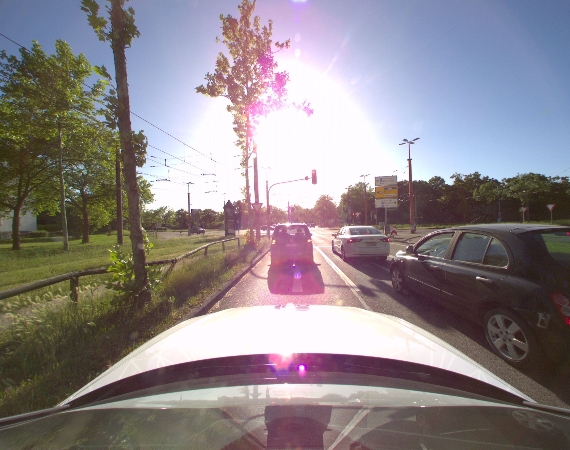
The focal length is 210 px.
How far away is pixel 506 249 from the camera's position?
2493 millimetres

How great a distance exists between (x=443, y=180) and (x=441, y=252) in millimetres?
77149

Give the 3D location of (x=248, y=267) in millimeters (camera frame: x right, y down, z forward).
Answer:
(-1360, 1468, 7194)

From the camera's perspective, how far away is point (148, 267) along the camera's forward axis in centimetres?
371

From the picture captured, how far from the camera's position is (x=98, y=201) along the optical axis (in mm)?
28613

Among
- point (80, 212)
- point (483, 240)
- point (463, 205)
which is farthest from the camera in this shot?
point (463, 205)

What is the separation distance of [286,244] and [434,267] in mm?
5299

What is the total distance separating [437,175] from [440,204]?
12752 millimetres

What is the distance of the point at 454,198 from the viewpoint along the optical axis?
6145cm

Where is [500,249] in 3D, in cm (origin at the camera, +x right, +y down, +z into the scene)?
(259, 32, 261)

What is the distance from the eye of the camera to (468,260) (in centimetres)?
316

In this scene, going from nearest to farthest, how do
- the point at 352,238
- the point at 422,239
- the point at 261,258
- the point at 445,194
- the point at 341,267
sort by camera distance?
the point at 422,239
the point at 341,267
the point at 352,238
the point at 261,258
the point at 445,194

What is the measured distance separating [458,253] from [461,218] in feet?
238

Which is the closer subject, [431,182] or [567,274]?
[567,274]

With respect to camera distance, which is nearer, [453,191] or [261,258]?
[261,258]

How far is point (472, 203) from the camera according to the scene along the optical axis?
194 ft

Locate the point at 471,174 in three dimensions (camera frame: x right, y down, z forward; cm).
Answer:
(5362, -1435, 6279)

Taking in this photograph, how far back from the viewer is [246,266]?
740cm

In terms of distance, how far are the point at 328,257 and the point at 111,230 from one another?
65178 millimetres

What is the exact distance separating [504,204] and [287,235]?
240 feet

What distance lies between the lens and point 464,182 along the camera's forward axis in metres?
61.0

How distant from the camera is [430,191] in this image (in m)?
58.9

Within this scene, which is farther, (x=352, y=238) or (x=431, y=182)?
(x=431, y=182)
